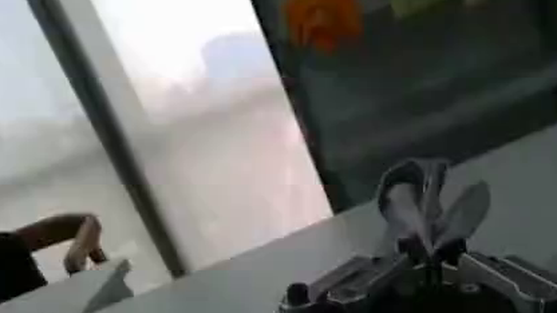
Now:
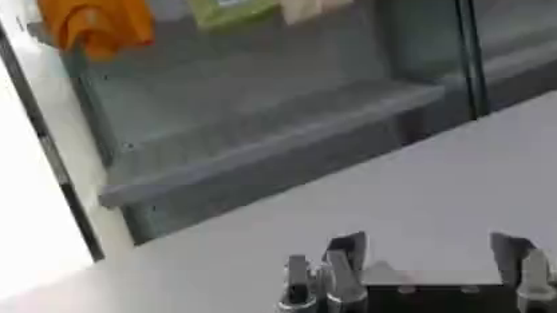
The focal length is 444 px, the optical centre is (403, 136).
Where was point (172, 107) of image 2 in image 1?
[360, 88]
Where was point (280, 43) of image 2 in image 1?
[446, 24]
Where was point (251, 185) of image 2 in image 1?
[426, 154]
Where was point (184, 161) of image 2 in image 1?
[384, 131]
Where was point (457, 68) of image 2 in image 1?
out of view
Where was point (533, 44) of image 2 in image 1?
out of view
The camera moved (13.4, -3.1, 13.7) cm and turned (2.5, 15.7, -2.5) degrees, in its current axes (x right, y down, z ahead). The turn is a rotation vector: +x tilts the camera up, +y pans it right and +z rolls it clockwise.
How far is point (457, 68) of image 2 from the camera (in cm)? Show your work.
Same point in image 1: out of view, so can't triangulate
Depth ≈ 125.0 cm
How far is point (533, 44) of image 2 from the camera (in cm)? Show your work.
Same point in image 1: out of view, so can't triangulate
Depth ≈ 167.5 cm
